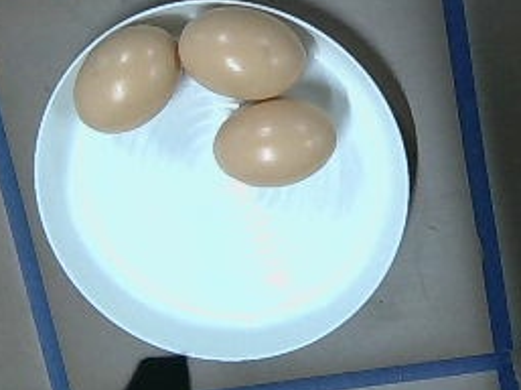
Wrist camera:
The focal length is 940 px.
Question: need width of the brown egg at (128,74)
Give it in cm. Digits only.
Answer: 5.6

Question: How much is the distance from the white plate at (215,267) to the brown egg at (128,74) (cm)? Digits only.
Answer: 11.5

Question: How far into the scene is the brown egg at (128,74), counting from the camera (cm)? Digits only.
Answer: 42.7

